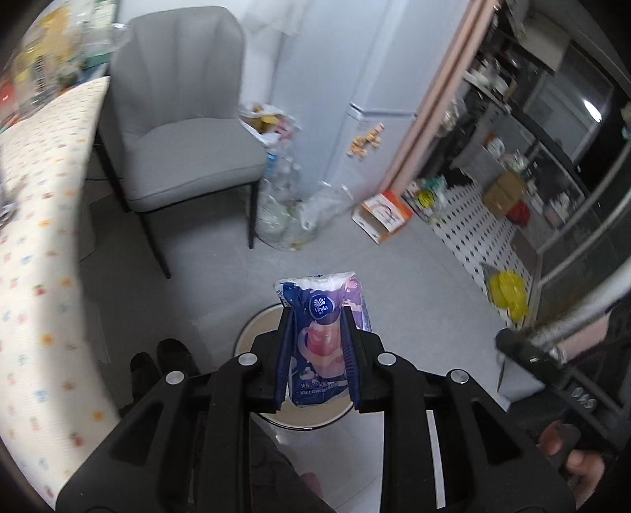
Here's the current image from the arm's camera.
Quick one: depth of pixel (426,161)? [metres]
1.404 metres
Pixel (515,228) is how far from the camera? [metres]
1.919 metres
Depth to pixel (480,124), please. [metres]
1.589 metres
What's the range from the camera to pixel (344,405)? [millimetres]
375 millimetres
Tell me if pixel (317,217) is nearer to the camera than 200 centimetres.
yes
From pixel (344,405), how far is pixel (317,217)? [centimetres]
64.1 centimetres
